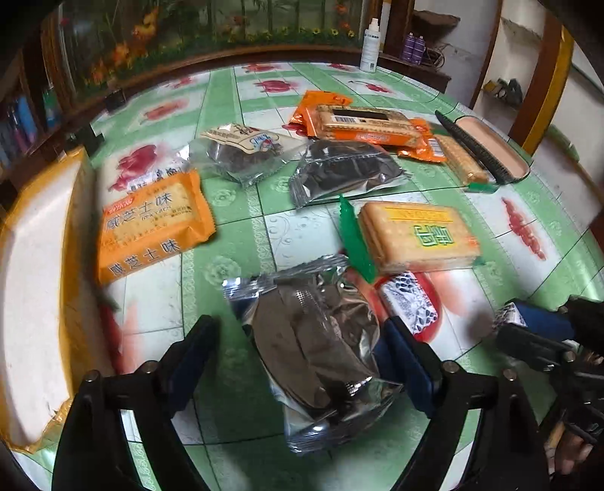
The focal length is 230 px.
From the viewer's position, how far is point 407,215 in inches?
5.30

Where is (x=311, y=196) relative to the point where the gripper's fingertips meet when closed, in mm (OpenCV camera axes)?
(8, -73, 22)

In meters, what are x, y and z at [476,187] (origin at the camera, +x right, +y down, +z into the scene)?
(0.195, -0.073, 0.193)

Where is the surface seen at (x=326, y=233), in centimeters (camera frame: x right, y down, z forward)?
(1.8, -1.4, 15.6)

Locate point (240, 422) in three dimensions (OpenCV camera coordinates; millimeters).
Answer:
(-30, 84, 91)

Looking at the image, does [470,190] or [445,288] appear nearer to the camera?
[445,288]

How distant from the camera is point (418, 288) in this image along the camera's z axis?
0.119 m

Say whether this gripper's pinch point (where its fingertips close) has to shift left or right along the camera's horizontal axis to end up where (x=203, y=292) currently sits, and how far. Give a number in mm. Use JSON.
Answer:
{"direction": "left", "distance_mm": 58}

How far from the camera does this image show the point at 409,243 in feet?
0.404

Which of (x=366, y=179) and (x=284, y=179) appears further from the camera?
(x=284, y=179)

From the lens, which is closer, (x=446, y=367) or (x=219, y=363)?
(x=446, y=367)

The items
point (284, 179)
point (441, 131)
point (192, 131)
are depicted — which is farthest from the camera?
point (441, 131)

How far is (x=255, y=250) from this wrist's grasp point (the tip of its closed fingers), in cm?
5.0

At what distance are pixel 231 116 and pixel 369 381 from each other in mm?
317

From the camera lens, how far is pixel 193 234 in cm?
13.6

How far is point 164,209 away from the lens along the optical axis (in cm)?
14.0

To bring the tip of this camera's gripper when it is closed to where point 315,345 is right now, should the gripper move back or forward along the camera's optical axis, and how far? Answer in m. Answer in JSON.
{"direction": "back", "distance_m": 0.041}

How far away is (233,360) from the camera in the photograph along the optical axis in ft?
0.359

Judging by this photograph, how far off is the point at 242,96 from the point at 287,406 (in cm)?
39.9

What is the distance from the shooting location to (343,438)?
0.071 m

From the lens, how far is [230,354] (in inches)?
4.37

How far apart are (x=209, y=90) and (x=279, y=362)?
18.58 inches

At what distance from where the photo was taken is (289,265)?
0.142 m

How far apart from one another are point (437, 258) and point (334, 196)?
80 millimetres

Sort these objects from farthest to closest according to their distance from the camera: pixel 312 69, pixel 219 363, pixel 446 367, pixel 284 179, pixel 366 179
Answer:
pixel 312 69 > pixel 284 179 > pixel 366 179 > pixel 219 363 > pixel 446 367

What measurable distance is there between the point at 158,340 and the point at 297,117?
25.8 cm

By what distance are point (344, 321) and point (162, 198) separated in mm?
148
